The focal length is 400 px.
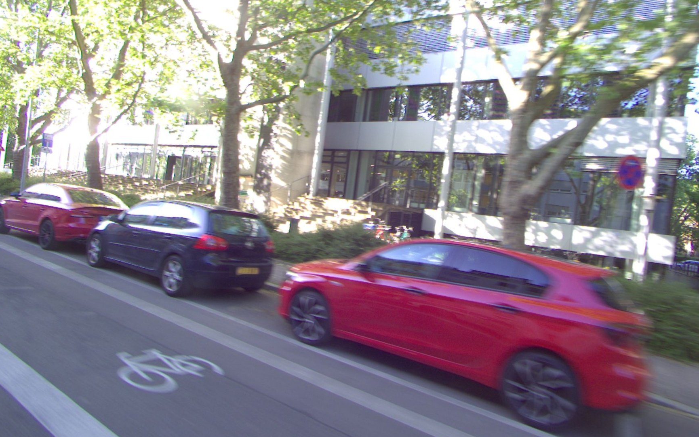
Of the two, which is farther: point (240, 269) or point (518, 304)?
point (240, 269)

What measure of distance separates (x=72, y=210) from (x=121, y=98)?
44.2ft

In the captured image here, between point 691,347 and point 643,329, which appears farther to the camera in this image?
point 691,347

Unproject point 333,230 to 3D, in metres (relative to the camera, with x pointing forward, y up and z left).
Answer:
(11.22, -0.32, 0.44)

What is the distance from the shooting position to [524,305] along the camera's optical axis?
11.8ft

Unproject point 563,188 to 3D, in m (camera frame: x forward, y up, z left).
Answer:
(25.99, 1.94, -14.28)

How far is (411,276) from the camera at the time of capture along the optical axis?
428cm

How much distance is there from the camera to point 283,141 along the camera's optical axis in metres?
21.9

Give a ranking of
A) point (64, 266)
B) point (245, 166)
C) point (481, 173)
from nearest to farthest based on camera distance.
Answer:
point (64, 266), point (481, 173), point (245, 166)

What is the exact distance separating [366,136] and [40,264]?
63.4ft

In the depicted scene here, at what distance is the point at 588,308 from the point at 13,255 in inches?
378

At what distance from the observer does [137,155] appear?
39.7m

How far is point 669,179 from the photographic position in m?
16.3

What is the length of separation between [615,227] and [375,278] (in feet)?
56.6

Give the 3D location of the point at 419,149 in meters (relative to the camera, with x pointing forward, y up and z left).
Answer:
(22.55, 3.75, -4.01)

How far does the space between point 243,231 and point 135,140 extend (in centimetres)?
3800

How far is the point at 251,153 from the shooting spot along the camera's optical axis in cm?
2317

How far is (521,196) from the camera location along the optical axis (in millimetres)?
7978

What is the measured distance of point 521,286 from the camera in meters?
3.74

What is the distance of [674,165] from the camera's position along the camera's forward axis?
16.1 meters

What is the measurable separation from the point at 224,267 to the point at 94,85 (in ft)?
60.6

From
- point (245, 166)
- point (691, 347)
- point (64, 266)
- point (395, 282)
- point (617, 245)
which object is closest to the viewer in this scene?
point (395, 282)

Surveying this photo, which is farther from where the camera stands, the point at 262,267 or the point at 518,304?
the point at 262,267
